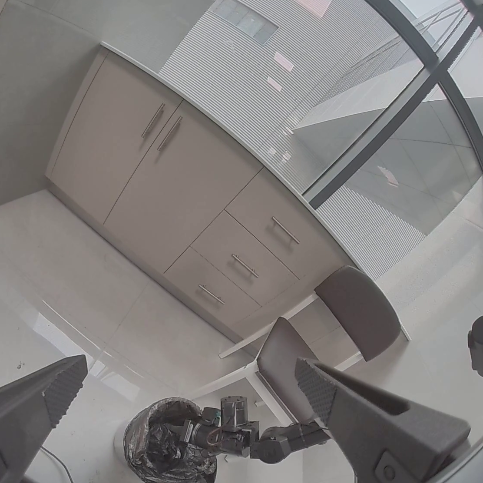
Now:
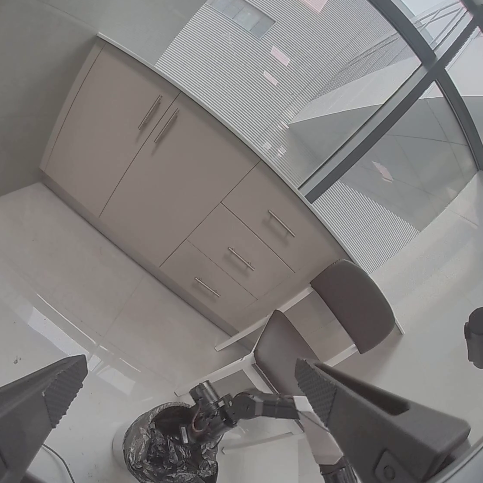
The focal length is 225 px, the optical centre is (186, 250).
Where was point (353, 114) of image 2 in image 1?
[357, 118]
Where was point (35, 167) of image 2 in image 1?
[41, 174]
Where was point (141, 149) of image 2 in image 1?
[145, 157]
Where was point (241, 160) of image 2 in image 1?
[244, 167]
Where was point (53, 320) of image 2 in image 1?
[57, 326]
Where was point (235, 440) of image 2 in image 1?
hidden
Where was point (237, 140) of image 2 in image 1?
[240, 148]
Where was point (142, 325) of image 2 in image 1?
[146, 332]
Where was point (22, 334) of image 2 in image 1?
[26, 339]
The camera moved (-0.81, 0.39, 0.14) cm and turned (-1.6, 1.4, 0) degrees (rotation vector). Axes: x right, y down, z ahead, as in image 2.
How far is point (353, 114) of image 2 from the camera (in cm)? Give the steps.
Match in image 1: (357, 118)
Lens distortion: too large to triangulate
Depth ≈ 93.1 cm
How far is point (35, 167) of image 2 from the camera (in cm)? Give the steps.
Match in image 1: (41, 174)
Lens distortion: too large to triangulate
Depth ≈ 94.1 cm
